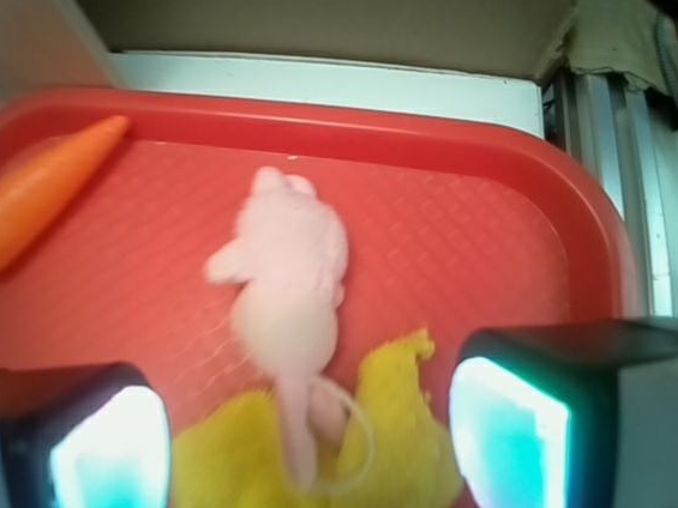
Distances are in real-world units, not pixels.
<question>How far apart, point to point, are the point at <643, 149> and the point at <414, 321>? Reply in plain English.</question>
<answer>Close to 12.6 centimetres.</answer>
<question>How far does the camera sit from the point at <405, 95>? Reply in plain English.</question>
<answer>About 19.7 centimetres from the camera.</answer>
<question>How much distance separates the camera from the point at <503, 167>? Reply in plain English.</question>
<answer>It's about 17.0 centimetres away.</answer>
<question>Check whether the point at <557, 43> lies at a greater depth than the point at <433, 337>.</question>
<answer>yep</answer>
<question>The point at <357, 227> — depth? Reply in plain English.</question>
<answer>The camera is 16.8 centimetres from the point at <357, 227>.</answer>
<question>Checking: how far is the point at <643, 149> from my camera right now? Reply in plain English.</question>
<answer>Close to 16.8 centimetres.</answer>
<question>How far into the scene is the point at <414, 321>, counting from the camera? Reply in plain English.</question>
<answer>15.7 centimetres from the camera.</answer>
